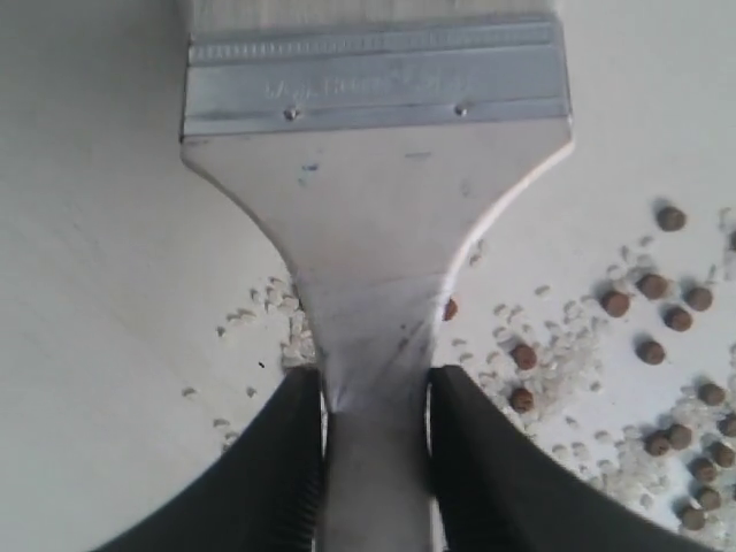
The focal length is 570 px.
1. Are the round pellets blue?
No, the round pellets are brown.
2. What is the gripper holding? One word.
Brush
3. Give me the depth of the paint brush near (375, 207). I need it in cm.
10.3 centimeters
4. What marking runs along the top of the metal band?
A row of small ridges
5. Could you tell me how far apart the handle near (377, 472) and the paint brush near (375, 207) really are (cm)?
4.8 centimeters
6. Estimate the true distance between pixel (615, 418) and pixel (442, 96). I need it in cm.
13.1 centimeters
